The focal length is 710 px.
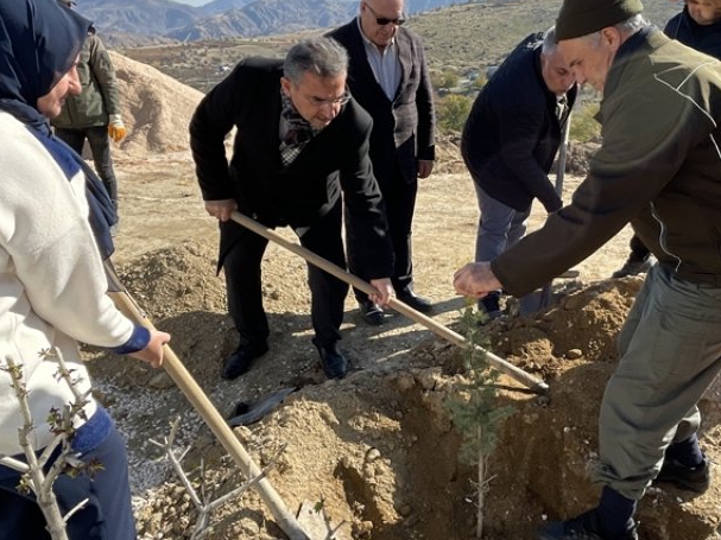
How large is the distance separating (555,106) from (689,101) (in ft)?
6.57

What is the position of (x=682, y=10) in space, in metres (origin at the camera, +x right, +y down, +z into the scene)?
(1.88, -1.52, 3.94)

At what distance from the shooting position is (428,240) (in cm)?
715

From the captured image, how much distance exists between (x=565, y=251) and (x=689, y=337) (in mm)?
517

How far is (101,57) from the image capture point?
5.97 meters

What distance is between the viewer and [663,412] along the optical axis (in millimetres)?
2390

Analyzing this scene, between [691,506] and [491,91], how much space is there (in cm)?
238

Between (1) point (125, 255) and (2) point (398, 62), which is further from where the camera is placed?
(1) point (125, 255)

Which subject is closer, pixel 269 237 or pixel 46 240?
pixel 46 240

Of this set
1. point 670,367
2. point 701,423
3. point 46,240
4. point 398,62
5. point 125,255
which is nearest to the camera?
point 46,240

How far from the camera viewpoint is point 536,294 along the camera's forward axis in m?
4.71

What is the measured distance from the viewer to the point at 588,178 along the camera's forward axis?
7.50 feet

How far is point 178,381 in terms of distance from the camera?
2714 millimetres

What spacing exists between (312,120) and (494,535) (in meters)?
2.17

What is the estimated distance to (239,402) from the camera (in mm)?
4420

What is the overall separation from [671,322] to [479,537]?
130cm

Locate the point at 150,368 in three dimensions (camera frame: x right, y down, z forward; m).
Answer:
(-1.38, 0.66, 4.97)

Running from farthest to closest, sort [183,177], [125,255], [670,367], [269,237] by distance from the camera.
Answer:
[183,177], [125,255], [269,237], [670,367]

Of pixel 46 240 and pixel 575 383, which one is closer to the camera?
pixel 46 240

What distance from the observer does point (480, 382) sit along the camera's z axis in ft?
9.47

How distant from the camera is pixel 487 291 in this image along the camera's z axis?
2.64 meters

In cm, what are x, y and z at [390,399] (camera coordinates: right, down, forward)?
(17, 69, 376)

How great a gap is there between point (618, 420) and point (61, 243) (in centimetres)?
187
